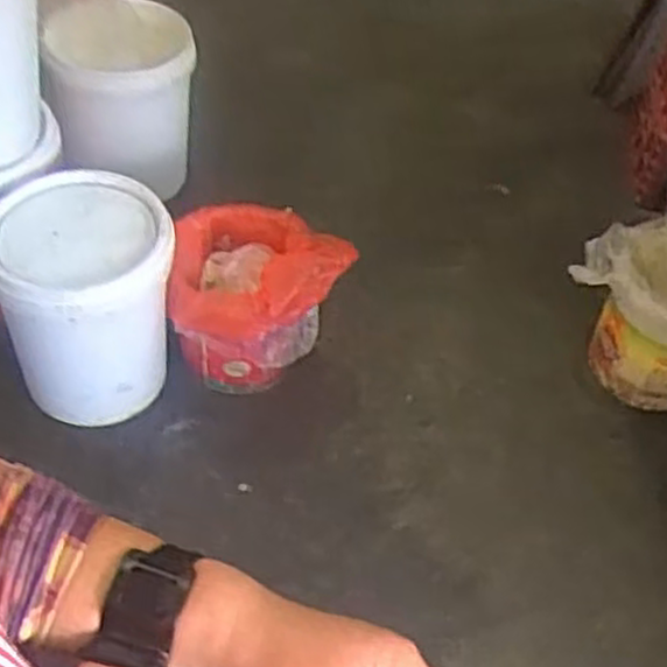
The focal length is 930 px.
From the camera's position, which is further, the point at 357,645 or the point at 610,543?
the point at 610,543

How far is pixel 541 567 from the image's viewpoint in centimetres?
153.6

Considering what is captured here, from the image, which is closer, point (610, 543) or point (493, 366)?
point (610, 543)

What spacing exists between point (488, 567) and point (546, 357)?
0.510 meters

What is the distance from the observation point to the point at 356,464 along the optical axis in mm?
1657

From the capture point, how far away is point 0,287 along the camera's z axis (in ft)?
4.654

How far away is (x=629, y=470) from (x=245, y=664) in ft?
4.948

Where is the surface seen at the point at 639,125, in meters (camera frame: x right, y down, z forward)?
(0.734, -0.498, 2.285)

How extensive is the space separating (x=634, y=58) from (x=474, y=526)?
4.675ft

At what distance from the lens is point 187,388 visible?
172.9 centimetres

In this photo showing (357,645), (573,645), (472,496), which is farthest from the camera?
(472,496)

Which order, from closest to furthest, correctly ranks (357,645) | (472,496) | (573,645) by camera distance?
(357,645) → (573,645) → (472,496)

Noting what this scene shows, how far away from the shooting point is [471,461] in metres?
1.679

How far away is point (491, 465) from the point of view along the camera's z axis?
1670mm

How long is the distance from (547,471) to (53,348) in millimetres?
899

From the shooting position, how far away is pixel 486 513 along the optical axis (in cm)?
159.7

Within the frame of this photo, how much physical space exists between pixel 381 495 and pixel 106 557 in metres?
1.263

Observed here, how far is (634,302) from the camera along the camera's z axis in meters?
1.702

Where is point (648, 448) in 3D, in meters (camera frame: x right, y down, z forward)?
(0.623, 0.227, 1.847)

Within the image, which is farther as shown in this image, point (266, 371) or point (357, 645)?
point (266, 371)

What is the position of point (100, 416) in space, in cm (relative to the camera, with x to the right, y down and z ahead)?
(-41.6, 14.9, 164.9)

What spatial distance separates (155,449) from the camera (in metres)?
1.680

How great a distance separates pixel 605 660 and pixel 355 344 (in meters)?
0.783
